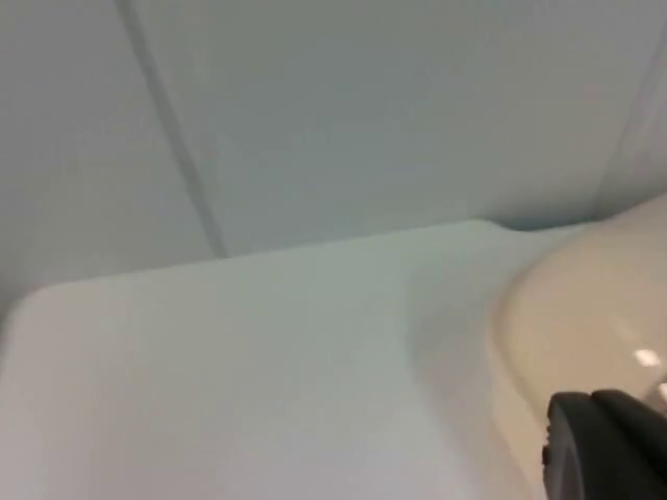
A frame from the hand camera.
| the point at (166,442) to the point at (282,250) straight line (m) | 0.221 |
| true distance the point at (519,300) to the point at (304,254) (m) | 0.282 |
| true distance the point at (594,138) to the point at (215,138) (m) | 0.337 |
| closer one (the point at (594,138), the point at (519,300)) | point at (519,300) |
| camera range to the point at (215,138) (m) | 0.534 |
